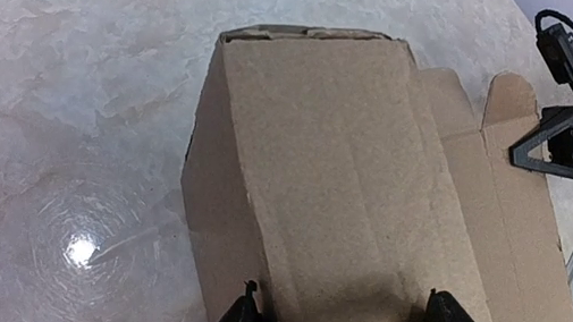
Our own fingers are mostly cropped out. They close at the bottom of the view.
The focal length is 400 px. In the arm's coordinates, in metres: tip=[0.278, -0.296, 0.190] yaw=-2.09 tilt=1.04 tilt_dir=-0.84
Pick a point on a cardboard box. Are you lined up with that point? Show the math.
Cardboard box: pixel (319, 179)
Where the gripper would land if it went straight down: (344, 311)
Gap right in the image: about -0.009 m
Gap up in the image: about 0.033 m
Image right, in the arm's axes = (cos(yaw), sin(yaw)) = (cos(-2.09), sin(-2.09)) = (-0.496, -0.868)
Image up, in the arm's axes = (-sin(yaw), cos(yaw)) = (0.868, -0.496)
Move = gap right * image right + gap up * image up = -0.009 * (-0.496, -0.868) + 0.033 * (0.868, -0.496) = (0.033, -0.009) m
New position = tip + move = (0.278, -0.296) + (0.033, -0.009) = (0.311, -0.305) m
Distance to move = sqrt(0.033^2 + (-0.009)^2) = 0.034 m
Lined up (within 0.02 m)? 0.034 >= 0.02, so no
